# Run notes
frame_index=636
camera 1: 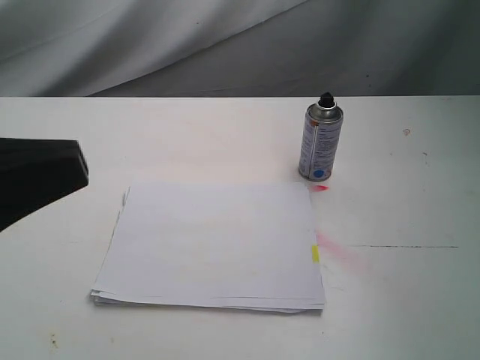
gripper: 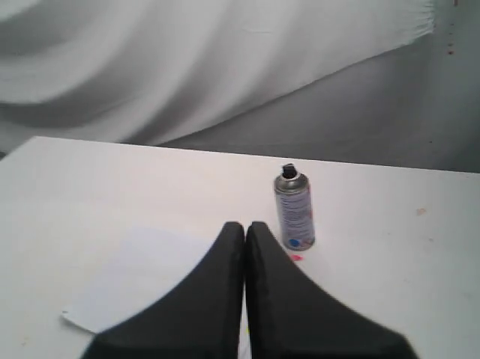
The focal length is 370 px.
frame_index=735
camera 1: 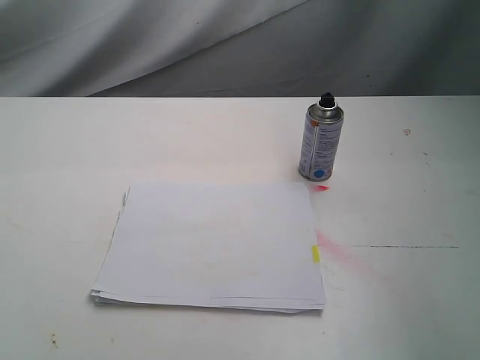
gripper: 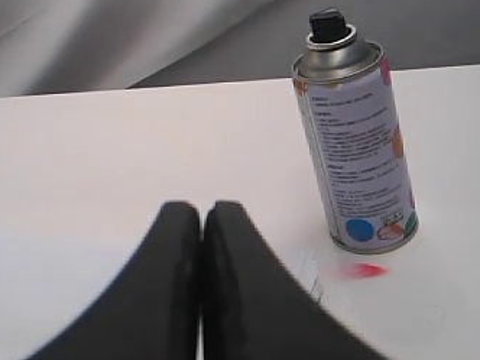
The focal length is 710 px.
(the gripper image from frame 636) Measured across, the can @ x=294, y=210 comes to 56 mm.
